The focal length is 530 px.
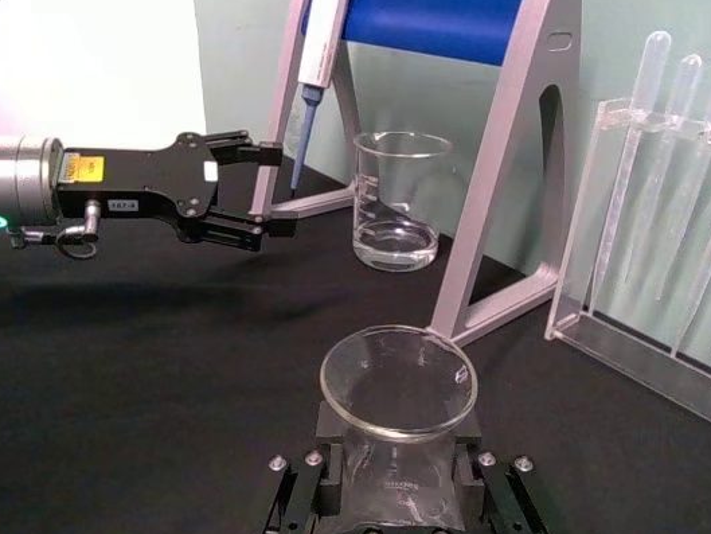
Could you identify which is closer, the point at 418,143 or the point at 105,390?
the point at 105,390

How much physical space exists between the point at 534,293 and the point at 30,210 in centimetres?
38.2

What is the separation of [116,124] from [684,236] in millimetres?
925

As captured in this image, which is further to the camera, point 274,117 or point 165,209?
point 274,117

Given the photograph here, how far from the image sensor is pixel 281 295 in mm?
464

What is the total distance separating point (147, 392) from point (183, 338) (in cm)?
6.0

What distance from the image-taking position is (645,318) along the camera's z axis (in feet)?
1.394

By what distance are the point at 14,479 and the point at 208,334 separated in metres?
0.153

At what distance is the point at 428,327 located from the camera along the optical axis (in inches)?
16.29

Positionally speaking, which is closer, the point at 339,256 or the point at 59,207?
the point at 59,207

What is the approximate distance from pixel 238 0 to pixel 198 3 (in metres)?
0.163

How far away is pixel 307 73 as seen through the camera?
477mm

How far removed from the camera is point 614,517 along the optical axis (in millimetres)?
280

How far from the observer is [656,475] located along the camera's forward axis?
30.4 cm

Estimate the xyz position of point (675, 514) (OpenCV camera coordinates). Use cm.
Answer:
(17.2, 13.3, 28.1)

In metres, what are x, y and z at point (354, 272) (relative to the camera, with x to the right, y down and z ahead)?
(-0.001, 0.005, 0.504)

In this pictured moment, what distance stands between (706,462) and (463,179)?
13.19 inches

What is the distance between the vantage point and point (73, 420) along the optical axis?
1.082 feet

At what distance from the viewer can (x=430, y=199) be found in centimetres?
49.5

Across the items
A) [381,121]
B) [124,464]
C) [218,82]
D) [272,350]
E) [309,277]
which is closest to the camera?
[124,464]

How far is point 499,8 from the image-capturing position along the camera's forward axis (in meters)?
0.352

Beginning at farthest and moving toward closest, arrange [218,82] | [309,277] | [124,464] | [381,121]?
[218,82], [381,121], [309,277], [124,464]

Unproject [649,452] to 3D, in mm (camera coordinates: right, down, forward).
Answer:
(180, 114, 319)
